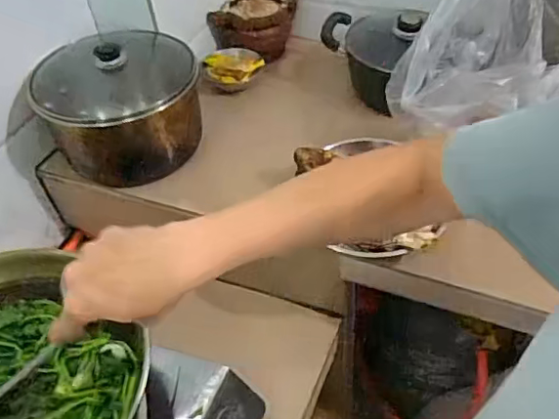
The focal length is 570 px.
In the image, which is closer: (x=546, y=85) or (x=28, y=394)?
(x=28, y=394)

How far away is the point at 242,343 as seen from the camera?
0.857 meters

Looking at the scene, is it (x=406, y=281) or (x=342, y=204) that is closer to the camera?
(x=342, y=204)

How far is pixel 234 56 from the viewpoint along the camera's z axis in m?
1.012

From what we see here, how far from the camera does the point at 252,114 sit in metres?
0.956

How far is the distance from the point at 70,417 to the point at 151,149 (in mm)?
364

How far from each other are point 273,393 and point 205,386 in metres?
0.182

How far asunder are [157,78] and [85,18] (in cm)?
13.6

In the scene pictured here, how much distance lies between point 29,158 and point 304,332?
487mm

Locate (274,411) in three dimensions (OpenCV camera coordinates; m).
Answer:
(-0.007, 0.292, 0.835)

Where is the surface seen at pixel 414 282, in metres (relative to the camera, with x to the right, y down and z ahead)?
(0.177, 0.096, 0.737)

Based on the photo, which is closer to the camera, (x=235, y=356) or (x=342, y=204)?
(x=342, y=204)

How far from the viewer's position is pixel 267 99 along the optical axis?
0.975m

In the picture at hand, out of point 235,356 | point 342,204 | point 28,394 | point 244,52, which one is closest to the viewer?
point 342,204

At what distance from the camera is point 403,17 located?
91.7cm

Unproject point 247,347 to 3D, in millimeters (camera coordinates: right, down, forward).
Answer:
(-46, 203, 856)

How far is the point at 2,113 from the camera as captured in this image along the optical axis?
0.826 meters

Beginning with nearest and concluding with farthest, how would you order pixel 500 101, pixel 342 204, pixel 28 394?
pixel 342 204
pixel 28 394
pixel 500 101

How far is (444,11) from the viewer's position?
78.3 cm

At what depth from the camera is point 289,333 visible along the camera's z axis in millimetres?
868

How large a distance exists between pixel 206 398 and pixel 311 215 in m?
0.353

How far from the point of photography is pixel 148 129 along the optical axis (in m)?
0.802

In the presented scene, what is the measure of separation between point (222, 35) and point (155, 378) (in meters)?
0.608
